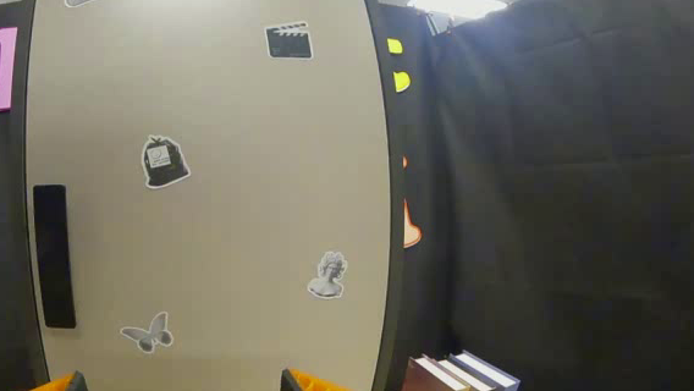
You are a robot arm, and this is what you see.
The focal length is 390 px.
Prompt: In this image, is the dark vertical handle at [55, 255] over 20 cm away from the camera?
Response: yes

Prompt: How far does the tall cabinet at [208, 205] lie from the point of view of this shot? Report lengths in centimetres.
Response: approximately 30 cm

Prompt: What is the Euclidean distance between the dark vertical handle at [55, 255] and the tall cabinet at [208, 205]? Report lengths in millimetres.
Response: approximately 139 mm

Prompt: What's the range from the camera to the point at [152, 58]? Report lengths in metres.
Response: approximately 0.28 m

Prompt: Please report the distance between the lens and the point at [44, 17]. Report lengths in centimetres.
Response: approximately 23 cm

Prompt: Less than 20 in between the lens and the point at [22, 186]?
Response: yes

